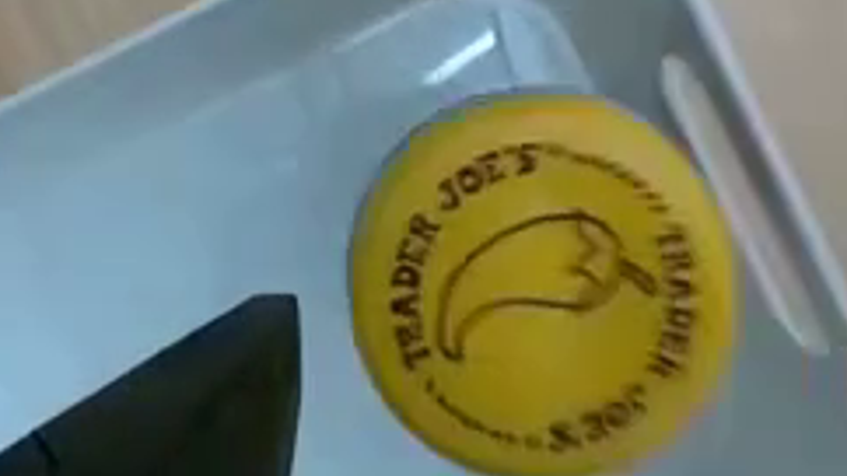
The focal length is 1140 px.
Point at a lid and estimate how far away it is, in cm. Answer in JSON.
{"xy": [540, 246], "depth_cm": 13.6}
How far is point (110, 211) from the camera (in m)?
0.243
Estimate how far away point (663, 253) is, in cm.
13.7
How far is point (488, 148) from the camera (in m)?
0.136
